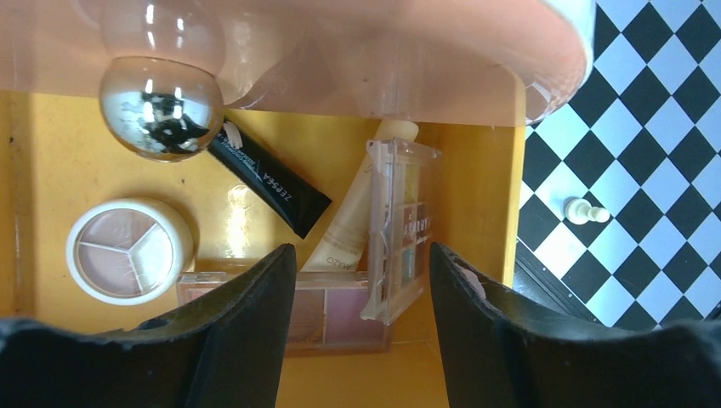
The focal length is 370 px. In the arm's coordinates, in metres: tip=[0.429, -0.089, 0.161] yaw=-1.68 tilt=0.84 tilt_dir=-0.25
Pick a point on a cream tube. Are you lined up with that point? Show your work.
Cream tube: pixel (337, 254)
Spot straight below the gripper: (351, 238)
Offset right in the image ≈ -0.007 m
Offset up in the image ≈ -0.008 m
Image right, in the arm's axes = (cos(yaw), sin(yaw)) = (cos(-1.68), sin(-1.68)) = (-0.109, -0.994)
Image up, in the arm's axes = (-sin(yaw), cos(yaw)) = (0.994, -0.109)
Move = offset right × image right + offset up × image up = -0.007 × (-0.109, -0.994) + (-0.008) × (0.994, -0.109) = (-0.007, 0.008) m
New position = tip + move = (0.429, -0.089) + (-0.007, 0.008) = (0.422, -0.081) m
Distance to move = √((-0.007)² + 0.008²) = 0.011 m
Lined up (within 0.02 m)? 0.011 < 0.02, so yes
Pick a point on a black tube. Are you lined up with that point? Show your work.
Black tube: pixel (298, 203)
Spot straight below the gripper: (351, 238)
Offset right in the image ≈ -0.025 m
Offset up in the image ≈ 0.018 m
Image right, in the arm's axes = (cos(yaw), sin(yaw)) = (cos(-1.68), sin(-1.68)) = (-0.109, -0.994)
Image up, in the arm's axes = (-sin(yaw), cos(yaw)) = (0.994, -0.109)
Move = offset right × image right + offset up × image up = -0.025 × (-0.109, -0.994) + 0.018 × (0.994, -0.109) = (0.021, 0.023) m
New position = tip + move = (0.429, -0.089) + (0.021, 0.023) = (0.450, -0.066) m
Distance to move = √(0.021² + 0.023²) = 0.031 m
Lined up (within 0.02 m)? 0.031 ≥ 0.02, so no
